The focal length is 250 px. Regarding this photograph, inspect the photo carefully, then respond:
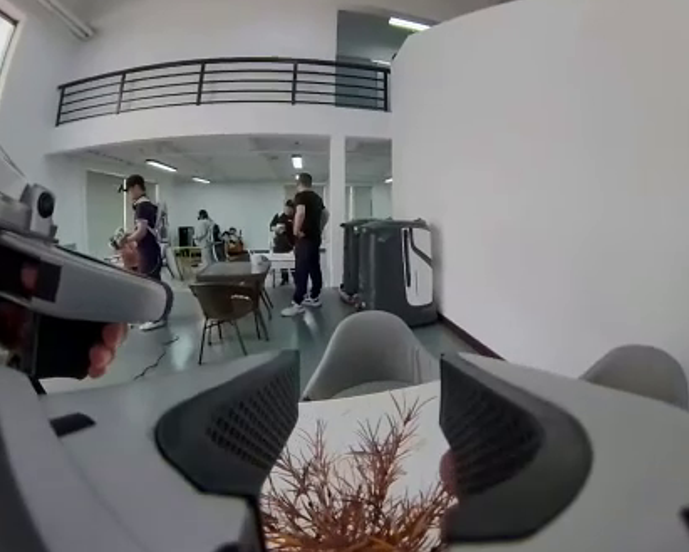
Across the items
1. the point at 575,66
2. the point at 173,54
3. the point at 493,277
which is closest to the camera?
the point at 575,66

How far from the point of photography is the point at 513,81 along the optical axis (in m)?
1.18

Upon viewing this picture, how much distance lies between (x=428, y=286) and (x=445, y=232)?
566mm

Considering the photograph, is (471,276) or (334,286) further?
(334,286)

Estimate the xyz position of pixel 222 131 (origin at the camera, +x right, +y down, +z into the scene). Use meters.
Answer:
(-1.925, -2.133, 3.308)

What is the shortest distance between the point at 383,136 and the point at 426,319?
2.88 m

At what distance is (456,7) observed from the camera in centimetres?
309.8

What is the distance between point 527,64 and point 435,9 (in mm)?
4388

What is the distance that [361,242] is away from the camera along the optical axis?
2.56 meters

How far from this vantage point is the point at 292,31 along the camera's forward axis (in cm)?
312.1

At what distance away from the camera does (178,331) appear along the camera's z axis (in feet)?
8.06

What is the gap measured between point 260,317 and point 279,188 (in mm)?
5430

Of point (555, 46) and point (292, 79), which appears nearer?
point (555, 46)

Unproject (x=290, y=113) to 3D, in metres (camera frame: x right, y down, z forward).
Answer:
(-0.872, -2.465, 3.376)

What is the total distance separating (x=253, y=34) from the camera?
3060 mm

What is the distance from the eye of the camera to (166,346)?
2.15 metres

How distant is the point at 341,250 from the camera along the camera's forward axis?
12.626 feet

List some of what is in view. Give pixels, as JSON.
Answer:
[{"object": "plant", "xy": [349, 532]}]
